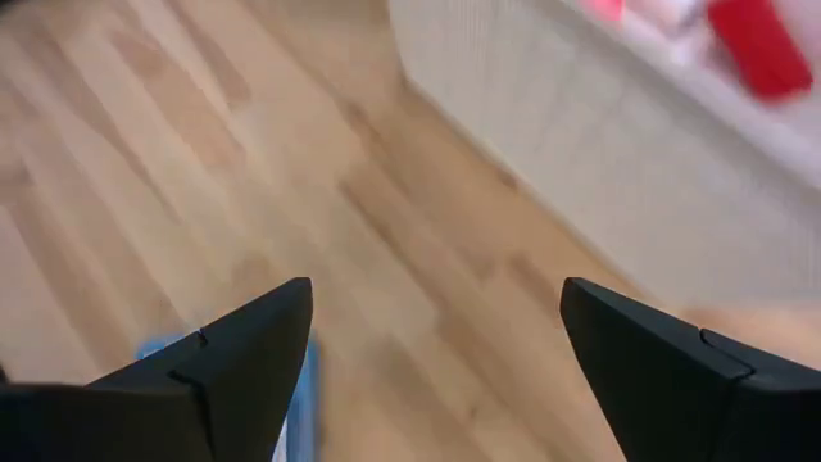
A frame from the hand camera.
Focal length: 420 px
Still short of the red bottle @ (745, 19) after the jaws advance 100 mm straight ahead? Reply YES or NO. YES
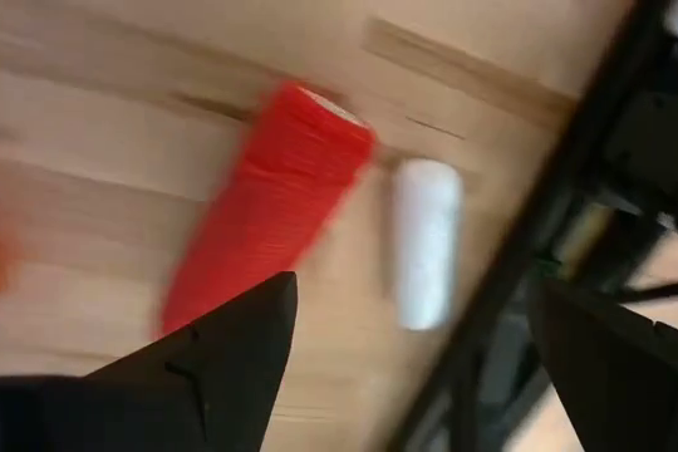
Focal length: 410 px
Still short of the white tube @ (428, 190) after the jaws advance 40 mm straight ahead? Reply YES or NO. YES
